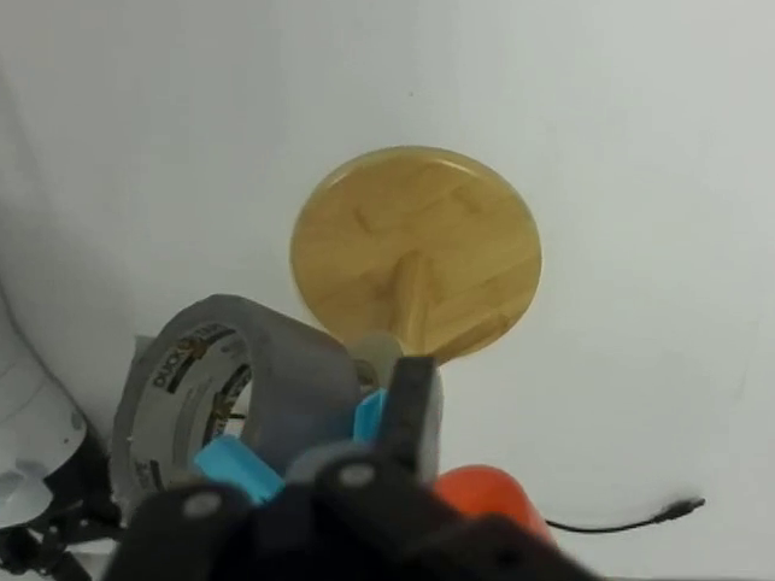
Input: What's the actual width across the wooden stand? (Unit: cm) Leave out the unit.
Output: 16.4
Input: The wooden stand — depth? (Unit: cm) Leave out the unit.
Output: 57.0
